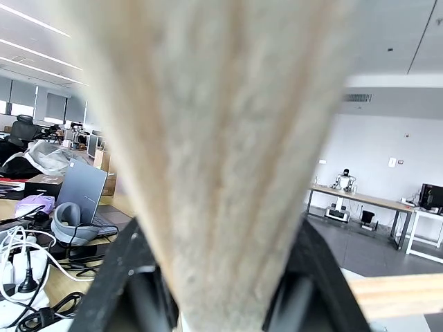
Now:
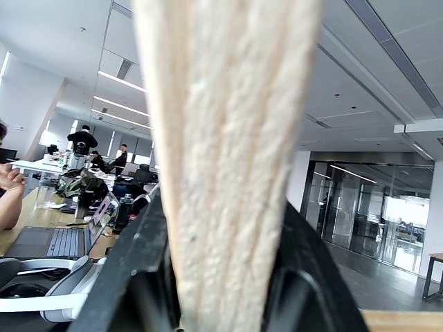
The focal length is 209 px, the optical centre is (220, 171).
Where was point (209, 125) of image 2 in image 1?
moved
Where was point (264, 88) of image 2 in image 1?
moved
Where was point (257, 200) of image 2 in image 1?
moved
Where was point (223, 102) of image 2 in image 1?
moved
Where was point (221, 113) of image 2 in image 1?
moved
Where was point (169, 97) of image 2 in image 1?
moved
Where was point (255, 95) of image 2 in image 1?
moved
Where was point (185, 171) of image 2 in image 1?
moved
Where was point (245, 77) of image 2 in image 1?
moved
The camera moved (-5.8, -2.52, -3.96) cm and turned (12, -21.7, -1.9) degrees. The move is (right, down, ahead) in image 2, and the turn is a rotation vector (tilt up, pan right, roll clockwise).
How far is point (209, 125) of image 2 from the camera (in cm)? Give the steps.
In image 1: it moved, so can't triangulate
Depth ≈ 4.5 cm
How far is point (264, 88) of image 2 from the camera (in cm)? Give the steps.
In image 1: it moved, so can't triangulate
Depth ≈ 4.3 cm
